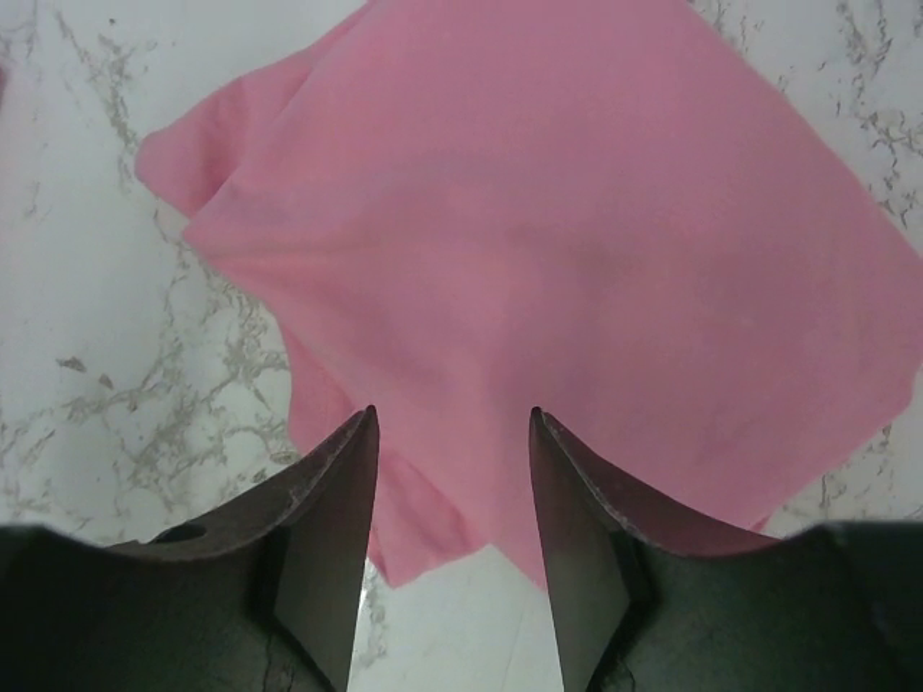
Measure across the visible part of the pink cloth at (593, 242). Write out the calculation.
Actual span ≈ 24.3 cm
Endpoints: (289, 423), (802, 120)
Apparent span = √((802 − 289)² + (423 − 120)²) = 596 px
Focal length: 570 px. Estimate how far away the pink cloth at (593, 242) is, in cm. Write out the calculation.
Distance = focal length × actual span / apparent span = 570 × 24.3 / 596 = 23.2 cm
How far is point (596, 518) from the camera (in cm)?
8.0
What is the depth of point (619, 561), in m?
0.067
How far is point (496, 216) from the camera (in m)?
0.219
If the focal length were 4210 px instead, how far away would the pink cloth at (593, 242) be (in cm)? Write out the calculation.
Distance = focal length × actual span / apparent span = 4210 × 24.3 / 596 = 171.6 cm
